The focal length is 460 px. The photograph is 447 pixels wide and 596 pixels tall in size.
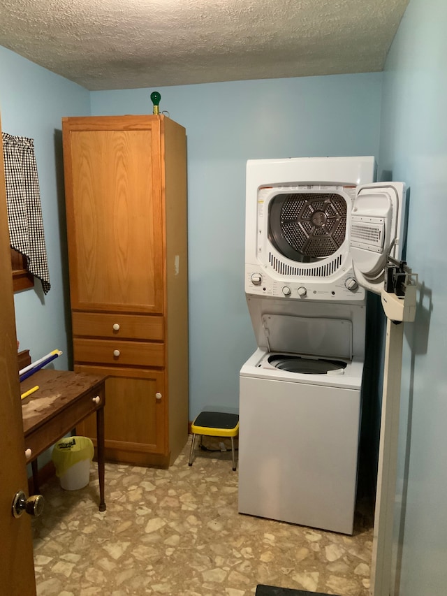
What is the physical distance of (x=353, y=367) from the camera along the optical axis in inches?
93.3

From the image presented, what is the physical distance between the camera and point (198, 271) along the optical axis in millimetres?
3125

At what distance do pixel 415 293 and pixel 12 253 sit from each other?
206 centimetres

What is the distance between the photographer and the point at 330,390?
2.16 m

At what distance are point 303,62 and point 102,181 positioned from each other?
129cm

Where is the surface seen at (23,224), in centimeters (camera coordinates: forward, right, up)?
(243, -105, 39)

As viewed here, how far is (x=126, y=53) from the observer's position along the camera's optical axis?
239cm

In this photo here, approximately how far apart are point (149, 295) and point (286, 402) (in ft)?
3.26

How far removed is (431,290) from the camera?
129cm

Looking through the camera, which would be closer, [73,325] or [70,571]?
[70,571]

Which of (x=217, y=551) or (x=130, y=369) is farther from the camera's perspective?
(x=130, y=369)

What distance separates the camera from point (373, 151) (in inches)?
109

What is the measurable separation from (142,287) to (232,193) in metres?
0.88

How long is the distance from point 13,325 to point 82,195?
1804 millimetres

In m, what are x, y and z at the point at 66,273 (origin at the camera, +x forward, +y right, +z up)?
(2.96, -1.00, 0.16)

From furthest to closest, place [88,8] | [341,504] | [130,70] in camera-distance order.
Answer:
1. [130,70]
2. [341,504]
3. [88,8]

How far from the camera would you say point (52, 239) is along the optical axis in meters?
2.79

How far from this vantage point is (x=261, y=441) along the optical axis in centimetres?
231

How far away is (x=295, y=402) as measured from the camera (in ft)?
7.30

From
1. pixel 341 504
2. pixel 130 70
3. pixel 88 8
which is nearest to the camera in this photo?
pixel 88 8

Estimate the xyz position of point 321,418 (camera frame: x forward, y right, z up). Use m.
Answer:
(2.20, 0.47, -0.58)

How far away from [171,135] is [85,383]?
4.76 feet

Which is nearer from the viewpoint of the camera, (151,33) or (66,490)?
(151,33)
